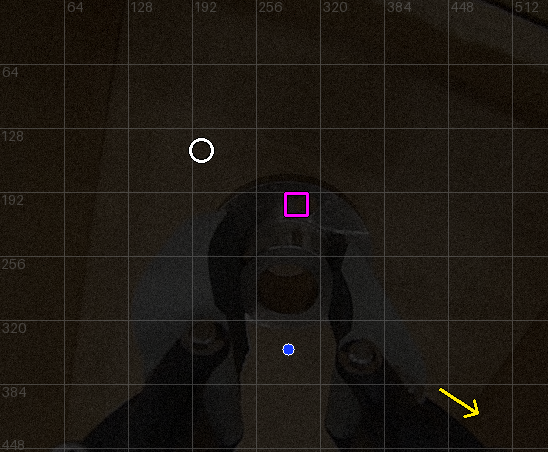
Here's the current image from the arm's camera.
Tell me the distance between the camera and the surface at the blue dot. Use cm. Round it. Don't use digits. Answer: Nineteen centimetres.
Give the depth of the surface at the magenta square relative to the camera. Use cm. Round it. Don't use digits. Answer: Fourteen centimetres.
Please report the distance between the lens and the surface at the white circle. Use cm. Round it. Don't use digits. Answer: Seventeen centimetres.
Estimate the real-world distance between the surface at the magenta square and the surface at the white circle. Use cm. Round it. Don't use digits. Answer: Five centimetres.
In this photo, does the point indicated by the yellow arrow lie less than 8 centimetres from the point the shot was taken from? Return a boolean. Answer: False
